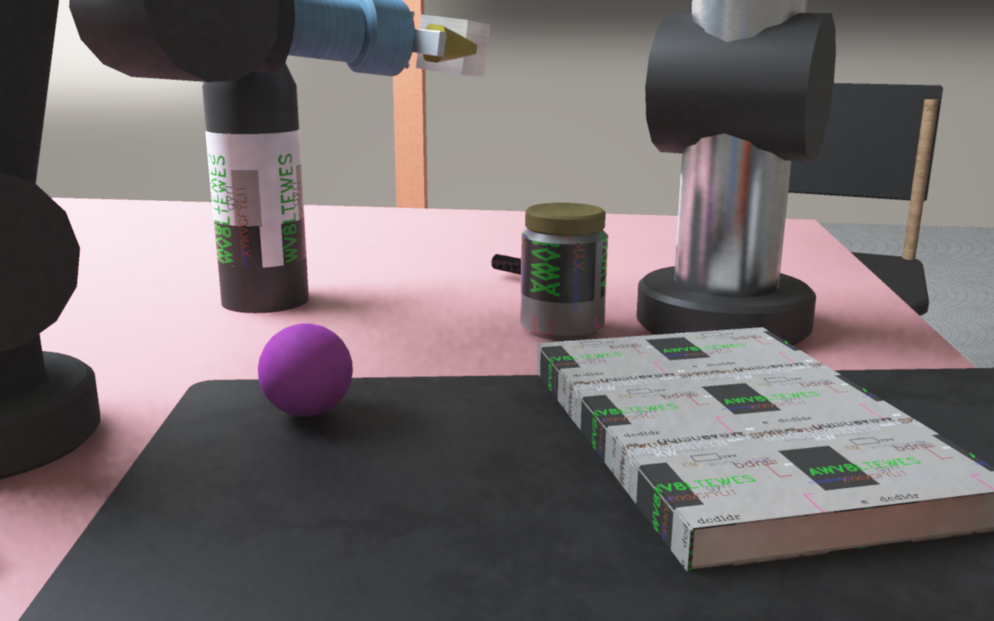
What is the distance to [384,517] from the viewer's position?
0.43 m

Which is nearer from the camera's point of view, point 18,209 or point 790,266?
point 18,209

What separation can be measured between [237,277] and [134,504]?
334 millimetres

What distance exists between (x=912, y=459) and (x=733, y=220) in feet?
0.87

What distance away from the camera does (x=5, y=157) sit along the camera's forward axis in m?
0.46

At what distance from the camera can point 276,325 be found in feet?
2.39

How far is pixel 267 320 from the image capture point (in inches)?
29.12

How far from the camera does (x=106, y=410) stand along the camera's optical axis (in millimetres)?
561

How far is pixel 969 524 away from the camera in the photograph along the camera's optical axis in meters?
0.42

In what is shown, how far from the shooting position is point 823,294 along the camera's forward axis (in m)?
0.82

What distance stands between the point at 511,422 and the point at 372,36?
0.31m

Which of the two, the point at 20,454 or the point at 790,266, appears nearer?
the point at 20,454

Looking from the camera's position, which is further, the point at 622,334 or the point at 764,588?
the point at 622,334

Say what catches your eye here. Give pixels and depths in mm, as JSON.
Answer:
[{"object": "book", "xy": [761, 448], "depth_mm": 460}, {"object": "ball", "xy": [305, 369], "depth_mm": 518}]

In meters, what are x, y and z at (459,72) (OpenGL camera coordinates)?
(-0.030, 0.188, -0.707)

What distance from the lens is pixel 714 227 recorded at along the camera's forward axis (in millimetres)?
677

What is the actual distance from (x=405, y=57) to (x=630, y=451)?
371 millimetres

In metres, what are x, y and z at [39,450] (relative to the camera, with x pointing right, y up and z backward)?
(-0.246, -0.075, -0.480)
